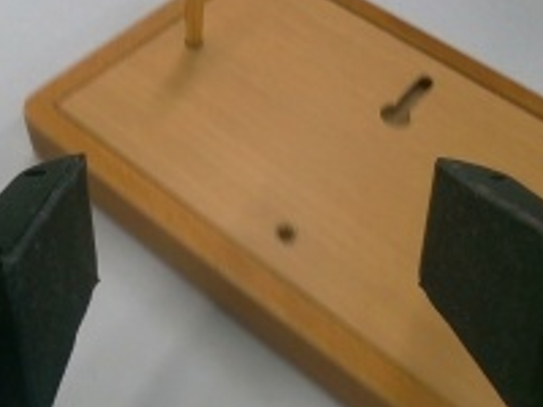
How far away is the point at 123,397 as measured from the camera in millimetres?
147

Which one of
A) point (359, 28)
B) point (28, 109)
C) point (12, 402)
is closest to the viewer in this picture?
point (12, 402)

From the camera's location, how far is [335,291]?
0.15 metres

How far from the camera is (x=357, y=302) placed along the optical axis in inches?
5.84

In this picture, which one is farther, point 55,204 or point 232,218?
point 232,218

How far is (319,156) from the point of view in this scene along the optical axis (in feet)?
0.57

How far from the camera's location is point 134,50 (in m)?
0.19

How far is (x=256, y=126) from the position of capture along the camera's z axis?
0.18 meters

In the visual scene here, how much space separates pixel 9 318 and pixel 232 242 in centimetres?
8.4

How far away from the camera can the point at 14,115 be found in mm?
193

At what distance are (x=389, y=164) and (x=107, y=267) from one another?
0.09 meters

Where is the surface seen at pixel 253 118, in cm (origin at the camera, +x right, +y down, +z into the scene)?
(-0.6, -2.6, 17.7)

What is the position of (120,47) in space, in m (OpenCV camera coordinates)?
(-0.049, -0.050, 0.187)

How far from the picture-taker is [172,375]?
0.15 meters

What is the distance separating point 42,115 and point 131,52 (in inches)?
1.43

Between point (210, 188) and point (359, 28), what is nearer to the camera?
point (210, 188)

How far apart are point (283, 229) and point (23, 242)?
91mm

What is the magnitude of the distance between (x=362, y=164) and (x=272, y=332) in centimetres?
5.6

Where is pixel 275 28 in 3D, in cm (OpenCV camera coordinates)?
(0.1, -5.9, 20.2)

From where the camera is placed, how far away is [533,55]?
248 mm

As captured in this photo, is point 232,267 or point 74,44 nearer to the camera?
point 232,267

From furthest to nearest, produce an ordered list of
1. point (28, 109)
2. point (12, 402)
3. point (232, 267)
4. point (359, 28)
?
point (359, 28), point (28, 109), point (232, 267), point (12, 402)

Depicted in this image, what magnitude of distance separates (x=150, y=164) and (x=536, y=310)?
10.8 cm
